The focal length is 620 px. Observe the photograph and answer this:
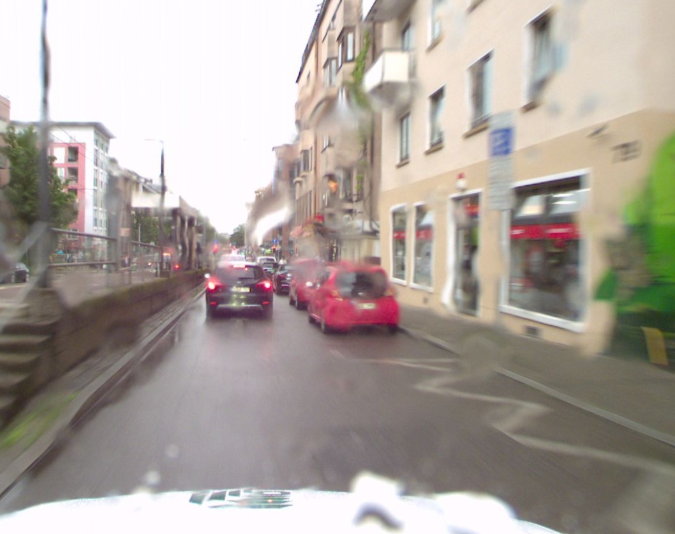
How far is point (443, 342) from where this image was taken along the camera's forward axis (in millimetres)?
11586

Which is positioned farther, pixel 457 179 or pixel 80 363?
pixel 457 179

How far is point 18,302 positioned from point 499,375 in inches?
251

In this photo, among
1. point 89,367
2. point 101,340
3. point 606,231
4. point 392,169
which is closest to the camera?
point 89,367

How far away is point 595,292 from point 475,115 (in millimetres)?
6700

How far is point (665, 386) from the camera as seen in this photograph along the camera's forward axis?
8.06 metres

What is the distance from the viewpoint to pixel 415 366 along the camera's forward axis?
9.40 metres

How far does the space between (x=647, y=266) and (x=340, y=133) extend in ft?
73.1

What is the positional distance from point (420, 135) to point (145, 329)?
1121 cm

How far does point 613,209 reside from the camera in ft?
32.9

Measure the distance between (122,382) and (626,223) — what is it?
740 centimetres

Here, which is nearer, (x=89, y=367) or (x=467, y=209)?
(x=89, y=367)

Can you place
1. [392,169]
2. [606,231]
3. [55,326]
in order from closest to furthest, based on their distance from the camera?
1. [55,326]
2. [606,231]
3. [392,169]

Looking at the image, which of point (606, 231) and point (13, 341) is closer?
point (13, 341)

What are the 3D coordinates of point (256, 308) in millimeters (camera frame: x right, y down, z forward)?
(-2108, 1000, 15264)

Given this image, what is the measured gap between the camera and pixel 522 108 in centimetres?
1287

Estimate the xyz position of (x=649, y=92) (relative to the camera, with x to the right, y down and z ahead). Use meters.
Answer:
(4.18, -2.38, 9.39)

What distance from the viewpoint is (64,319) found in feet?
22.3

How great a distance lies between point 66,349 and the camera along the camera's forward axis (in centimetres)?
705

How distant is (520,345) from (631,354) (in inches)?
76.1

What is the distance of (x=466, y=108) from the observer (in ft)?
52.0

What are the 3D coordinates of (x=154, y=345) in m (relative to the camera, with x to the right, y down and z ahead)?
(-3.35, 1.40, 10.76)

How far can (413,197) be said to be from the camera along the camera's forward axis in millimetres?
20153
